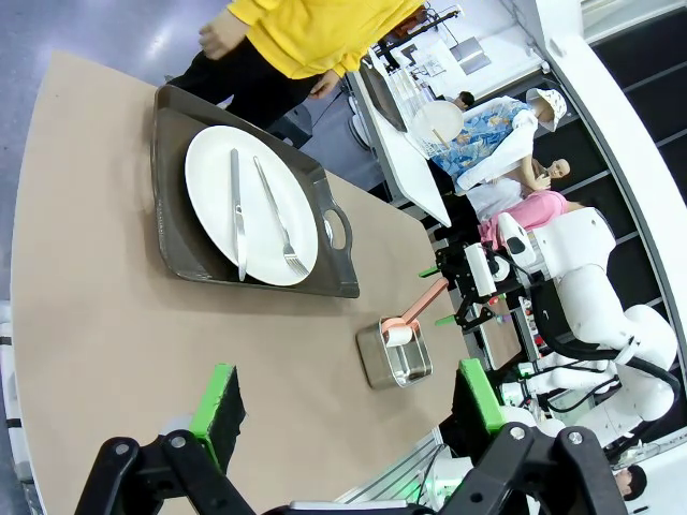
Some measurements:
**What is the distance between the camera and the spot at pixel (158,144) (metres)? Tell me briefly.**
Around 0.435 meters.

**What is the distance between the camera and the spot at pixel (88,445) (metres)? Tell me briefly.**
Around 0.247 meters.

**What is the distance between the camera and the spot at pixel (374,175) (metres)? Tell me briefly.**
Around 3.289 meters.

